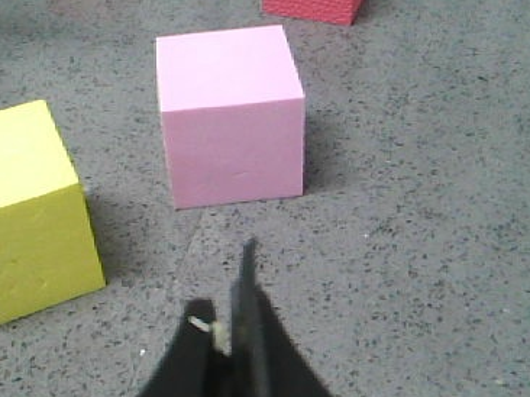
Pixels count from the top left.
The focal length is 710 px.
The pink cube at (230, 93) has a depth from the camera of 0.31m.
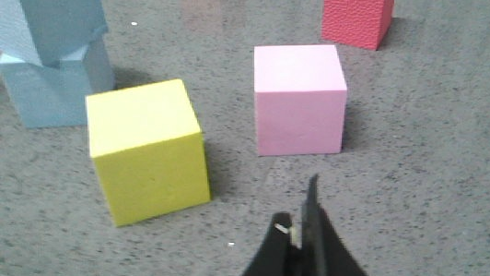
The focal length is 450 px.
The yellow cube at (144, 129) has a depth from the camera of 0.27m.
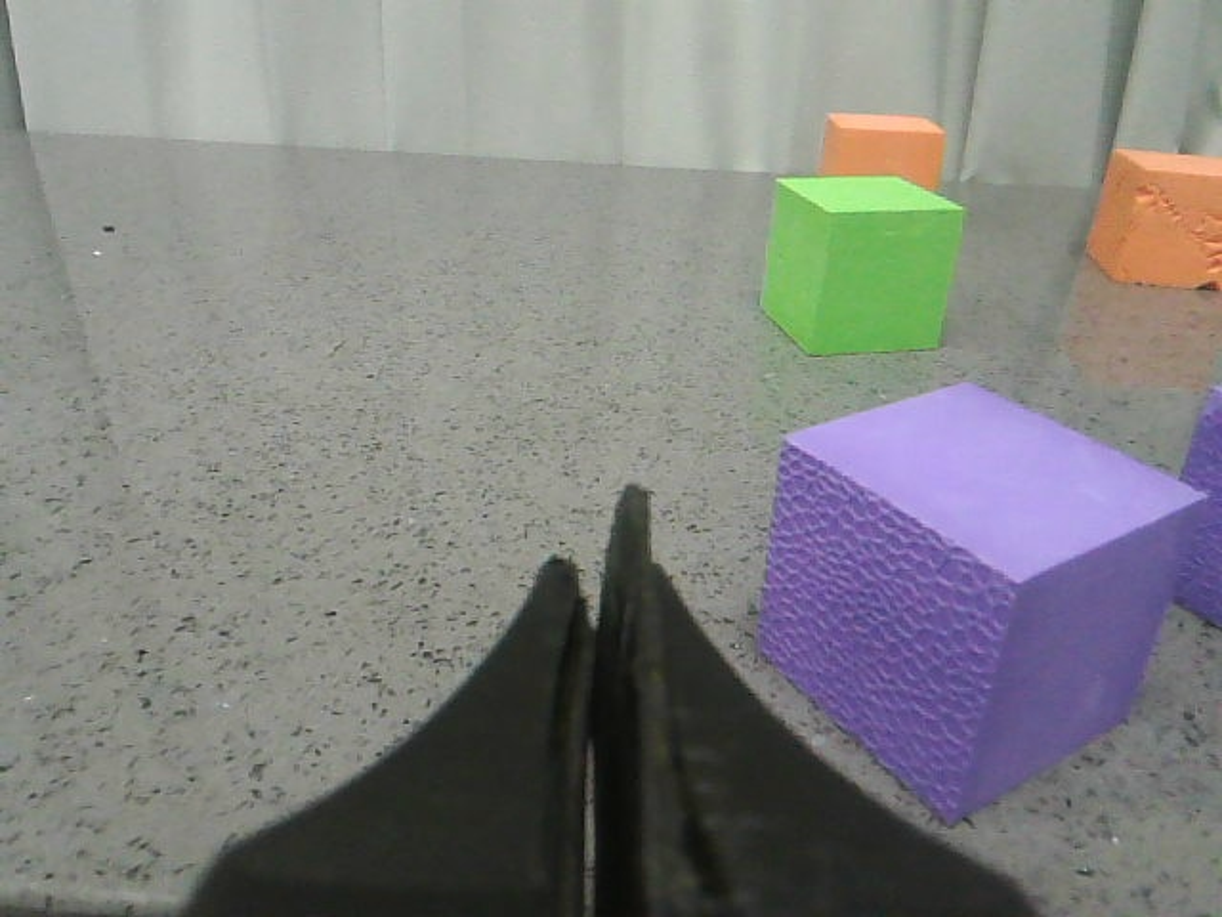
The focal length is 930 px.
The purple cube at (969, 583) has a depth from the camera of 0.17m.
